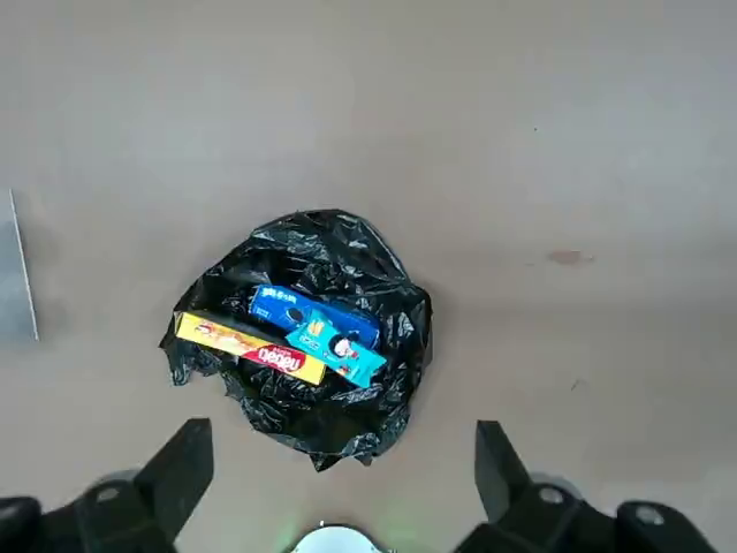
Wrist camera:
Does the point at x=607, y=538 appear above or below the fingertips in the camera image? In the camera image, the point at x=607, y=538 is below the fingertips.
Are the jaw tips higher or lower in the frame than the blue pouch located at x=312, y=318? In the frame, the jaw tips appear lower than the blue pouch located at x=312, y=318.
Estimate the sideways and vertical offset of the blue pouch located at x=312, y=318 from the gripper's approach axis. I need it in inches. The gripper should go 2.9 in left and 2.0 in down.
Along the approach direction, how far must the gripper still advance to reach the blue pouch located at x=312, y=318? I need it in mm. Around 427 mm forward.
